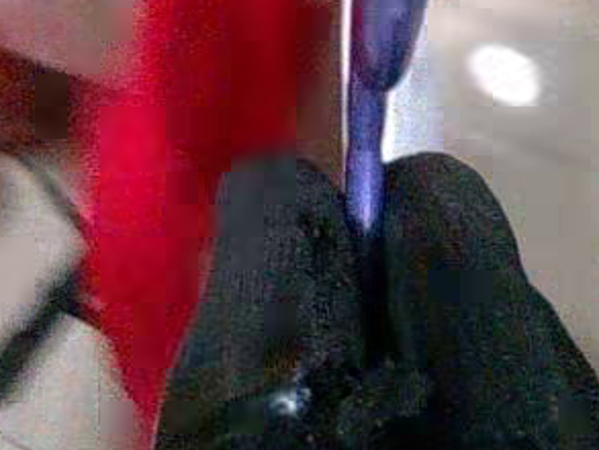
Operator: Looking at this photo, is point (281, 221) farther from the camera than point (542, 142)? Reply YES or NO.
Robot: NO
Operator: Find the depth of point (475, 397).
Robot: 6 cm
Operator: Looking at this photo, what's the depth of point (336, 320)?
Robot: 7 cm
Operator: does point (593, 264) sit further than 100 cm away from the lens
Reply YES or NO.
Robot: NO
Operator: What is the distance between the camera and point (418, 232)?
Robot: 8 cm
